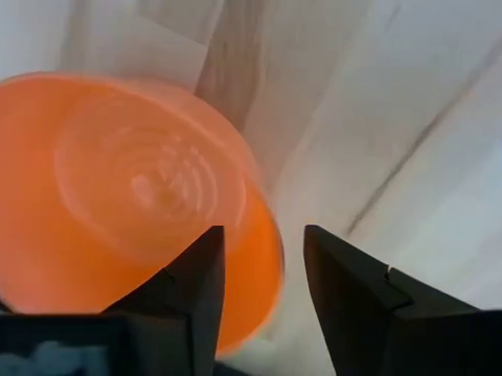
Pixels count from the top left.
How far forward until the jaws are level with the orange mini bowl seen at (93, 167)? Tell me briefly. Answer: Roughly 4.2 centimeters.
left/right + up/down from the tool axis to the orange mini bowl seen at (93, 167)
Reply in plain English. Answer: Needs 7.3 centimeters to the left and 1.2 centimeters up to point at the orange mini bowl seen at (93, 167).
